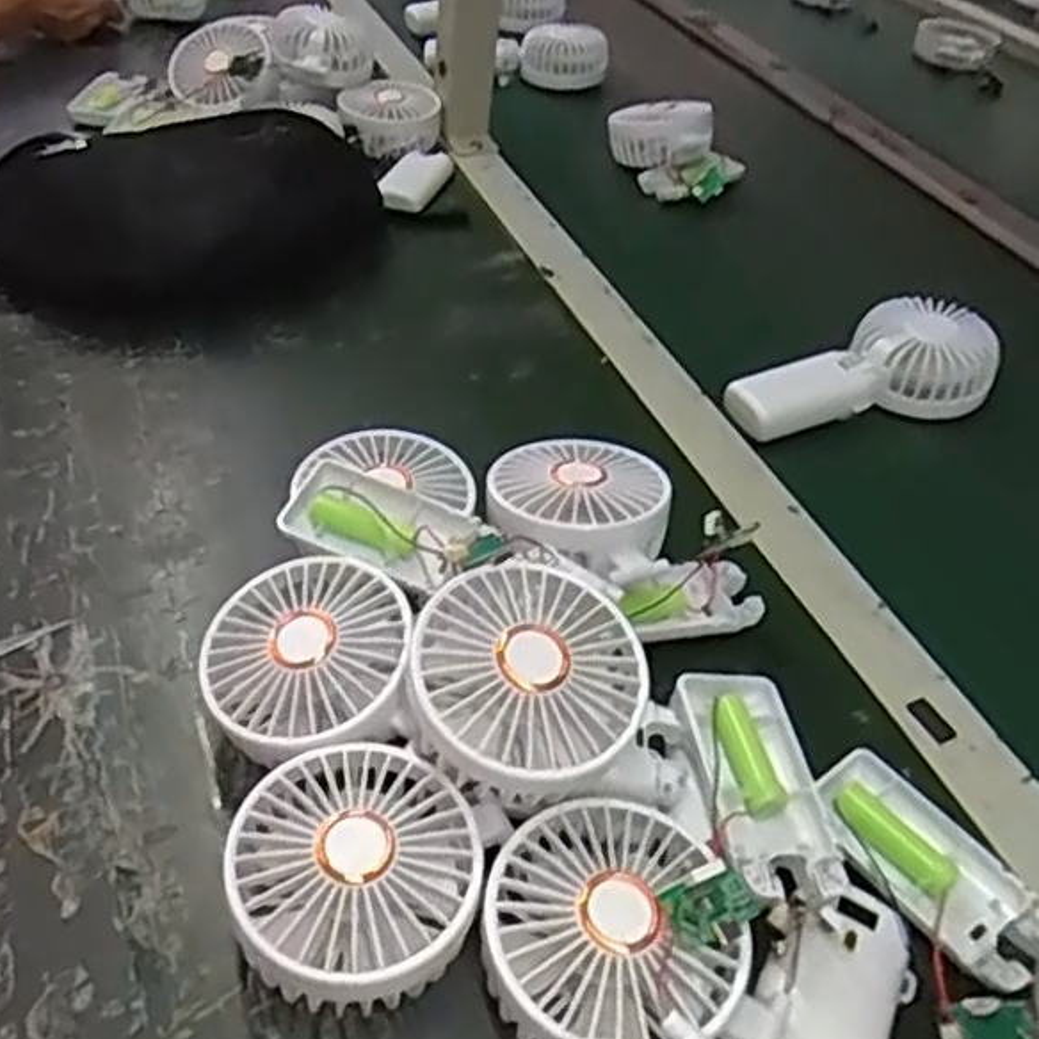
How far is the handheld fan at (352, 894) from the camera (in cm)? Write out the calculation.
Endpoints: (362, 743), (364, 1013)
Actual size ≈ 9.6 cm
Size in the image = √((364 - 362)² + (1013 - 743)²) = 270 px
Focal length ≈ 1020 px
Depth = focal length × actual size / size in the image = 1020 × 9.6 / 270 = 36.3 cm
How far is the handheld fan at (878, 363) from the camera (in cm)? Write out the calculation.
Endpoints: (725, 387), (1001, 352)
Actual size ≈ 17.4 cm
Size in the image = √((1001 - 725)² + (387 - 352)²) = 278 px
Depth = focal length × actual size / size in the image = 1020 × 17.4 / 278 = 63.8 cm
